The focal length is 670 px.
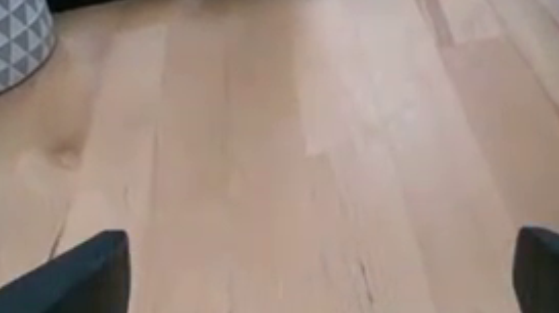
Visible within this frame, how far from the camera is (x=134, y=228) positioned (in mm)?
365

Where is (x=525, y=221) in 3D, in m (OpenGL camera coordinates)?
(0.116, -0.031, -0.318)

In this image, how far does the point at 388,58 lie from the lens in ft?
1.442

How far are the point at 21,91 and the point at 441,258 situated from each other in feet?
1.123

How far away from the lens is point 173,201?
1.230 ft

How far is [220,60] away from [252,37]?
0.106ft

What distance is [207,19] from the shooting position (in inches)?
20.68

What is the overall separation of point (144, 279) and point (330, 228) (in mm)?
97

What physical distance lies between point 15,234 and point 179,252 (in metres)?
0.105

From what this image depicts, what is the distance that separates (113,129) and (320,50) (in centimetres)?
15.1

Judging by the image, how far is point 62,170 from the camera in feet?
1.363

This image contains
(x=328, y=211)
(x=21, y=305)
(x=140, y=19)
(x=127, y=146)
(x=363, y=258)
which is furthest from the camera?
(x=140, y=19)

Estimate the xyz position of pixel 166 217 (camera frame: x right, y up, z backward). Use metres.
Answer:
(-0.062, -0.034, -0.366)

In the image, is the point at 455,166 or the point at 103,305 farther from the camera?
the point at 455,166

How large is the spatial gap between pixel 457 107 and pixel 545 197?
0.083 m

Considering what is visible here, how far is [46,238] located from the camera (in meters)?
0.373

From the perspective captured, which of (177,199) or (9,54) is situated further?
(9,54)

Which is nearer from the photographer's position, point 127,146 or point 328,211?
point 328,211

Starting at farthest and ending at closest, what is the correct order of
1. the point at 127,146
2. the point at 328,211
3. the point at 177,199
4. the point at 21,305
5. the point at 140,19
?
1. the point at 140,19
2. the point at 127,146
3. the point at 177,199
4. the point at 328,211
5. the point at 21,305

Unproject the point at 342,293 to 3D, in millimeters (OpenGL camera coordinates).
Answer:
(29, -63, -307)

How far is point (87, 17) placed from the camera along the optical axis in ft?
1.869

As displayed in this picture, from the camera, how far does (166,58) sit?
1.622 ft

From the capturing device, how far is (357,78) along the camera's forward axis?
428 millimetres
